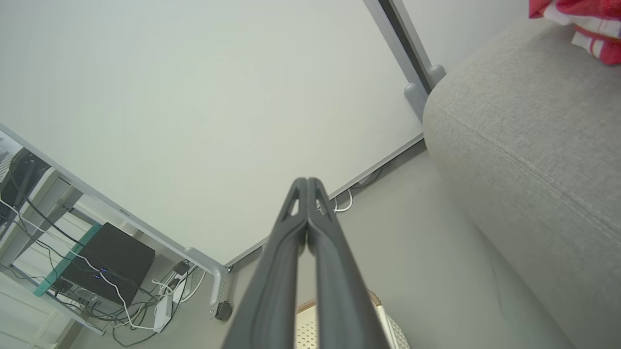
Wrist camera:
The surface at 279,74 or the surface at 258,240: which one is nearer the camera? Reply in plain English.
The surface at 279,74 is nearer the lens.
The surface at 94,76 or the surface at 470,177: which one is nearer the camera? Reply in plain English.
The surface at 470,177 is nearer the lens.
The surface at 488,217 or the surface at 150,231: which one is nearer the camera? Reply in plain English.
The surface at 488,217 is nearer the lens.
What's the depth to the surface at 377,27? Reply in plain English.
57.6 centimeters, roughly.
How far from the surface at 488,217 is the surface at 150,231? Reply in plain English.
They're about 99.0 centimeters apart.
